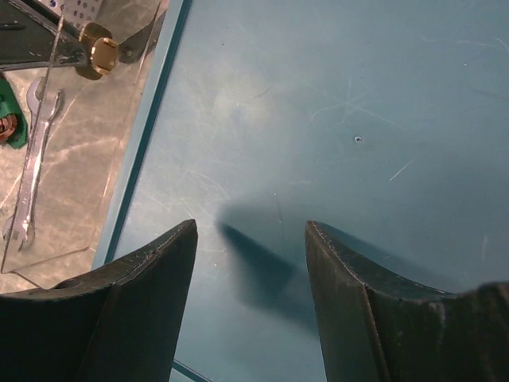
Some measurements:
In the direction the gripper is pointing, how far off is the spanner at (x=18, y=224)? 14.6 cm
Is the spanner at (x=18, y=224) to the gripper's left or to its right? left
